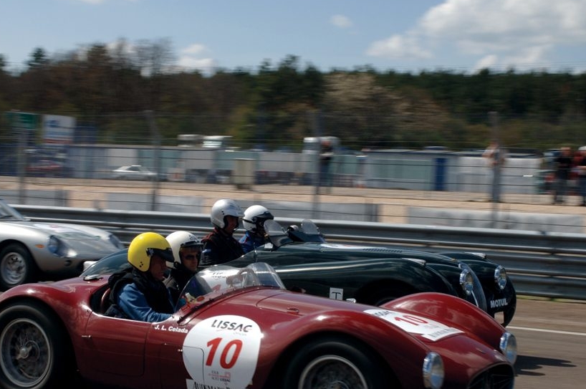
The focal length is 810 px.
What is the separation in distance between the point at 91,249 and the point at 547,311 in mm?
6087

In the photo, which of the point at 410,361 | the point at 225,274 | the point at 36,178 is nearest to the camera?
the point at 410,361

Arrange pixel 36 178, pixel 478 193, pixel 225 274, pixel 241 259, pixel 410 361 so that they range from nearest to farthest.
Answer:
pixel 410 361
pixel 225 274
pixel 241 259
pixel 478 193
pixel 36 178

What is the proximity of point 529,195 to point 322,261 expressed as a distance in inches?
237

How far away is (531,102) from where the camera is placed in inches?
1087

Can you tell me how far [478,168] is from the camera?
12.2 metres

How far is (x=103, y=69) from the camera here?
41.8 meters

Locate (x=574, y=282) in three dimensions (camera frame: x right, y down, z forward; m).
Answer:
(3.89, 1.22, 11.29)

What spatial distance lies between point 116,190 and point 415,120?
5.35 meters

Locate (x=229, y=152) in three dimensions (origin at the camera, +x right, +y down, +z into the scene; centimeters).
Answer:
(-105, -69, 1346)

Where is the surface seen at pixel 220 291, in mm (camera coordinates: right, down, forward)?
(-448, 596, 4979)

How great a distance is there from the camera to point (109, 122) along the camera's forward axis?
14126 mm

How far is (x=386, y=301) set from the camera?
693 centimetres

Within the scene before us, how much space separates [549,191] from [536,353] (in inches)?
212

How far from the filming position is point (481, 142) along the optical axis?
12422mm

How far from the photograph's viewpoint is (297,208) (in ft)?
43.7

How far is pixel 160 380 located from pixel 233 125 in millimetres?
9056

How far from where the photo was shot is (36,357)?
5.30 m

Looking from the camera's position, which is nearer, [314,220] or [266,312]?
[266,312]

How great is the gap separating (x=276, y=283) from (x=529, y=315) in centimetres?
591

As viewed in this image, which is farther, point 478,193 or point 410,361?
point 478,193

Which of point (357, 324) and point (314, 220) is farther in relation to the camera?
point (314, 220)

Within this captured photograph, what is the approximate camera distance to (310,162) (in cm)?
1288
